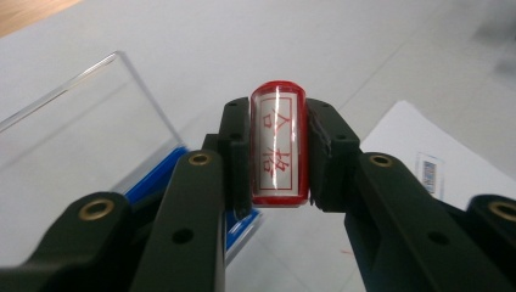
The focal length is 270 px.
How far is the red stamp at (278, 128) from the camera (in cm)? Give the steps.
Real size: about 4.8 cm
Opposite edges: (278, 80), (278, 206)
Apparent size = 206 - 80 = 126 px
Distance from the camera = focal length * real size / apparent size = 270 * 4.8 / 126 = 10.3 cm
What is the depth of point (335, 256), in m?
0.20
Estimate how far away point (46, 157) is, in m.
0.21
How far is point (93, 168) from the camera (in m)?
0.21
